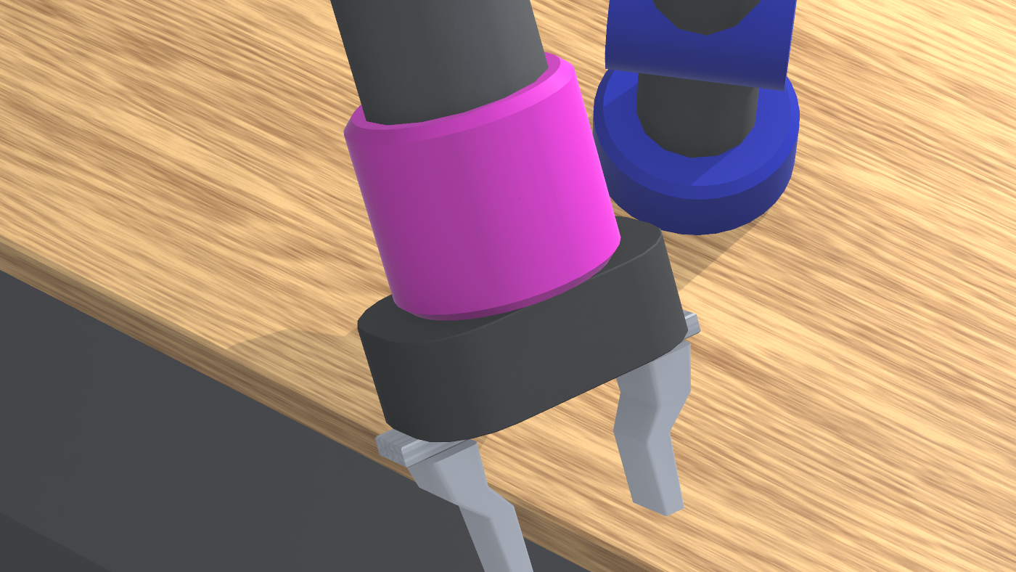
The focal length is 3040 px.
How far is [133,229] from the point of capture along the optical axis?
4.183 ft

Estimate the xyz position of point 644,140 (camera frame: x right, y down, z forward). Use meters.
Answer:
(0.056, -0.060, 1.254)

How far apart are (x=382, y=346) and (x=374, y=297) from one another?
1.523 ft

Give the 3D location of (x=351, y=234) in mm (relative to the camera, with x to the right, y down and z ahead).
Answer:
(-65, -21, 1273)

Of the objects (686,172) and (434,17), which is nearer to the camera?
(434,17)

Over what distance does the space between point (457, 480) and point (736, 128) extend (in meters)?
0.468

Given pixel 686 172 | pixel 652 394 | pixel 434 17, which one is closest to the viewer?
pixel 434 17

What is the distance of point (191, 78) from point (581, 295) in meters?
0.555

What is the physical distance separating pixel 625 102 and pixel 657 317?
1.534ft

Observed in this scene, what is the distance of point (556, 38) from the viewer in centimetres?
132.5

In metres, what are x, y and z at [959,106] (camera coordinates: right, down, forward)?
(0.194, -0.077, 1.305)

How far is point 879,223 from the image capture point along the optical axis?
1.274 metres

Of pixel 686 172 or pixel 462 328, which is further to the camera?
pixel 686 172

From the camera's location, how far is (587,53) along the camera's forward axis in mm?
1321

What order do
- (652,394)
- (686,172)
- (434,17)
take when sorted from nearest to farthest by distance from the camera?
(434,17)
(652,394)
(686,172)

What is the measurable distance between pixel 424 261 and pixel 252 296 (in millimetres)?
482

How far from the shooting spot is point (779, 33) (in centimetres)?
116.7

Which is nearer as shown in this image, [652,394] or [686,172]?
[652,394]

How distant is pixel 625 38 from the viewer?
3.863ft

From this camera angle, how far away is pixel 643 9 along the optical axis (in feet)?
3.840

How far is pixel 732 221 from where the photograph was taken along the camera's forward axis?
126.2cm

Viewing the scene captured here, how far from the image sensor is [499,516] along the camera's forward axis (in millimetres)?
811

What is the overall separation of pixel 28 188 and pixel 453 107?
1.800ft
